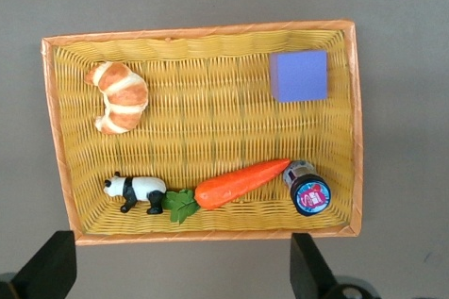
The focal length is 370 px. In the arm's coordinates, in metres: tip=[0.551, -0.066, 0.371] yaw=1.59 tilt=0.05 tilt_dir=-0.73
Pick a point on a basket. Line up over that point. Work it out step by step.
Basket: at (212, 122)
Spot straight below the gripper: (207, 127)
Gap right in the image: about 0.008 m
Gap up in the image: about 0.008 m
Image right, in the arm's axes = (cos(yaw), sin(yaw)) = (cos(1.59), sin(1.59)) = (-0.019, 1.000)
Image up, in the arm's axes = (-sin(yaw), cos(yaw)) = (-1.000, -0.019)
Move = gap right * image right + gap up * image up = 0.008 * (-0.019, 1.000) + 0.008 * (-1.000, -0.019) = (-0.008, 0.008) m
Goal = tip + move = (0.551, -0.066) + (-0.008, 0.008) = (0.543, -0.058) m
Distance to move = sqrt((-0.008)^2 + 0.008^2) = 0.011 m
Lined up before the move (within 0.02 m)? 0.011 < 0.02, so yes
